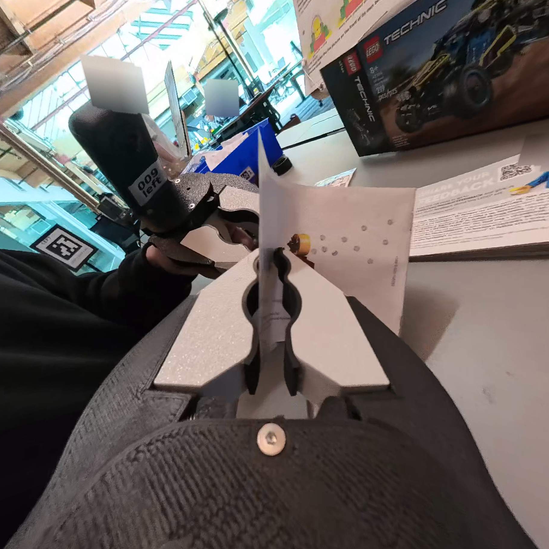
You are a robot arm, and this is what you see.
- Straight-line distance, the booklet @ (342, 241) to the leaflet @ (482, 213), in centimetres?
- 13 cm
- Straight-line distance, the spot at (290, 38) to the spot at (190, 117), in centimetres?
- 244 cm
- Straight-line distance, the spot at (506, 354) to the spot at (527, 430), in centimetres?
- 4 cm
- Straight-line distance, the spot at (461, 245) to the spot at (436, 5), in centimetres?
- 22 cm
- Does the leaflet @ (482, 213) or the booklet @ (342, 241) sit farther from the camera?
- the leaflet
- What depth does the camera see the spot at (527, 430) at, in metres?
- 0.12 m
